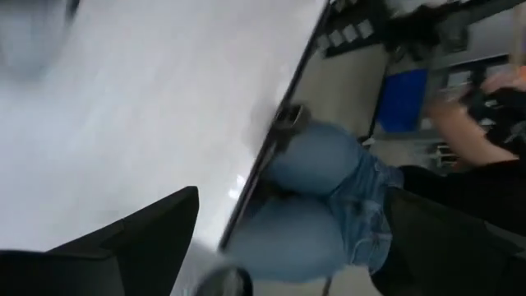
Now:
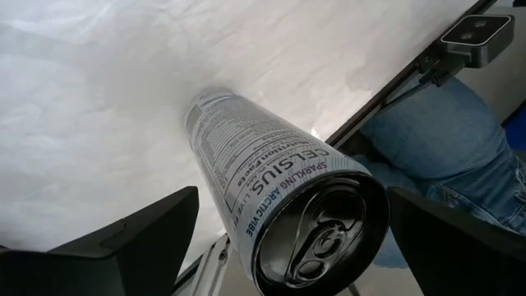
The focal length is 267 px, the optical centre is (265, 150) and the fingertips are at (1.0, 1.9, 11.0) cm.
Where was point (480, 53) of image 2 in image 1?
[296, 128]
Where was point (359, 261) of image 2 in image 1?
out of view
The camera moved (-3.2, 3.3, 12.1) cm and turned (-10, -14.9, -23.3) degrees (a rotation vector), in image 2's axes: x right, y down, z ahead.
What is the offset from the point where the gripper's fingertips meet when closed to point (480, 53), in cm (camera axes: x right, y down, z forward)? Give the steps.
Match in image 1: (296, 128)
Lens distortion: small
With the camera's turn undone = (296, 128) rotated by (10, 14.9, 23.3) degrees = (387, 108)
Parallax in x = 387 - 480 = -93 px
Pixels from centre = 387 - 265 = 122 px
Depth = (focal length × move right - pixels from centre × move ahead) / parallax = (267 × (-3.2) - 122 × 12.1) / (-93) = (-854.4 - 1476.2) / (-93) = -2330.6 / (-93) = 25.1 cm
Right of the camera ≈ 20.5 cm
Down from the camera ≈ -9.3 cm
Offset = (right, down, depth) - fingertips = (20.5, -9.3, 25.1) - (1.0, 1.9, 11.0) = (19.5, -11.2, 14.1) cm
Between the fingers? no
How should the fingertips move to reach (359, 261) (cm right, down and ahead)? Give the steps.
Match in image 1: out of view, so can't triangulate
Depth by eye ≈ 10.6 cm
Right of the camera = (x - centre x) × depth / focal length = (359 - 265) × 10.6 / 267 = 3.7 cm
Down from the camera = (y - centre y) × depth / focal length = (261 - 150) × 10.6 / 267 = 4.4 cm
Offset = (right, down, depth) - fingertips = (3.7, 4.4, 10.6) - (1.0, 1.9, 11.0) = (2.7, 2.5, -0.4) cm
Between the fingers? no
